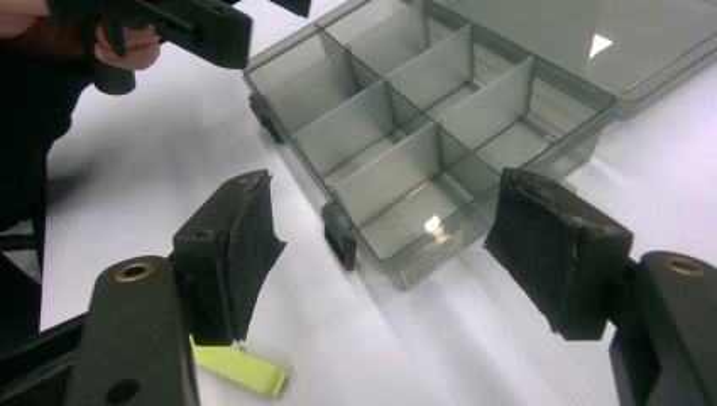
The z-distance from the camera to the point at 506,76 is 18.9 cm.
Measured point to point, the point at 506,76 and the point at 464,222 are 8.7 cm apart.
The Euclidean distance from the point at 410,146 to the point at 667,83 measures 15.4 cm.
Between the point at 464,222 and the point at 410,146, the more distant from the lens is the point at 410,146.
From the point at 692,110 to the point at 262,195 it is 23.1 cm.
